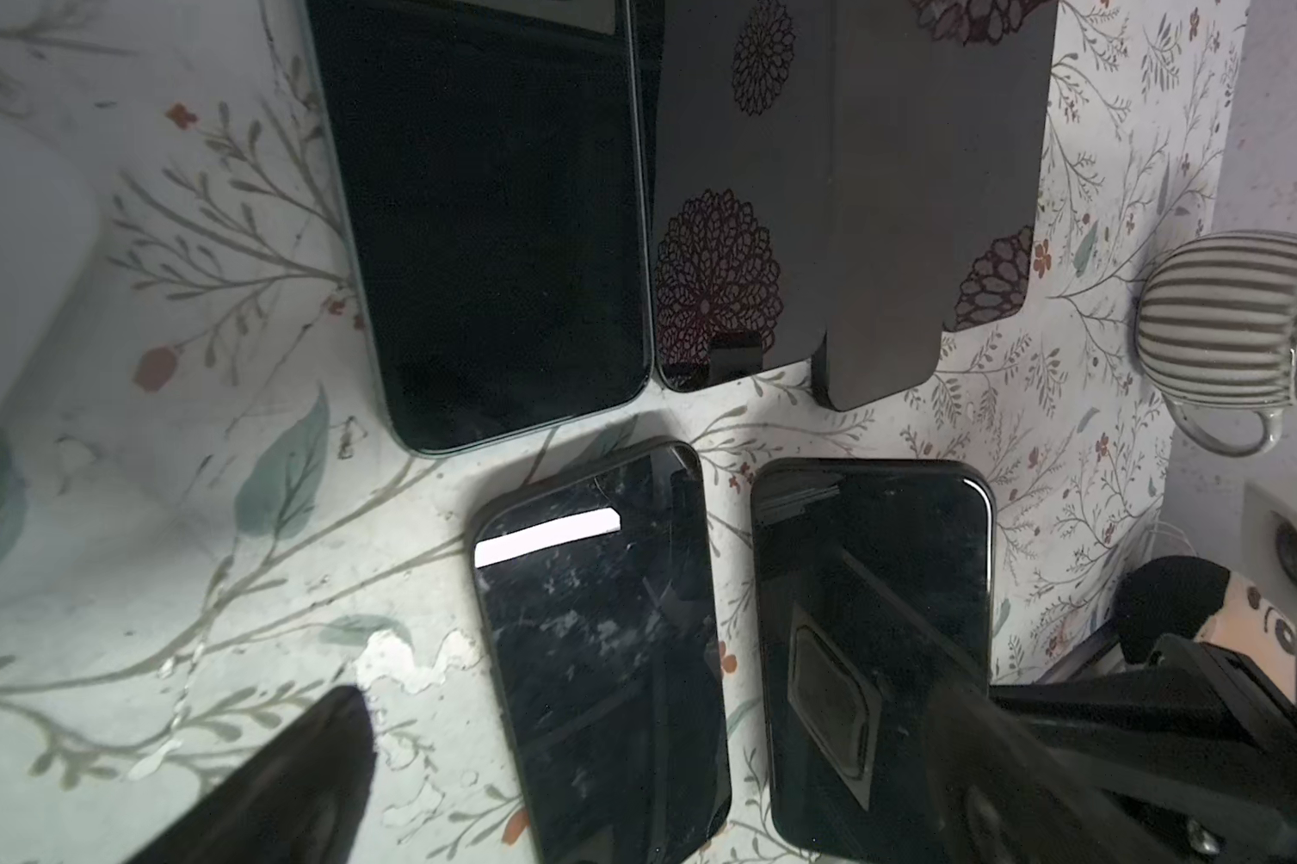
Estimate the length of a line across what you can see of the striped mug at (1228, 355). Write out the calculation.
Real span ≈ 13.2 cm
Edge pixels: (1210, 451), (1252, 230)
Apparent span = sqrt((1252 - 1210)^2 + (451 - 230)^2) = 225 px
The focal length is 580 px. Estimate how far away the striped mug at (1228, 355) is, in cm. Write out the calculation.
Depth = focal length * real span / apparent span = 580 * 13.2 / 225 = 34.0 cm
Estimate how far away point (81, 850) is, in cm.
11.5
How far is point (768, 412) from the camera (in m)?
0.20
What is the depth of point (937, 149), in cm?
21.7
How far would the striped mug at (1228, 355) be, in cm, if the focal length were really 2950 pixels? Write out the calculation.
Depth = focal length * real span / apparent span = 2950 * 13.2 / 225 = 173.1 cm
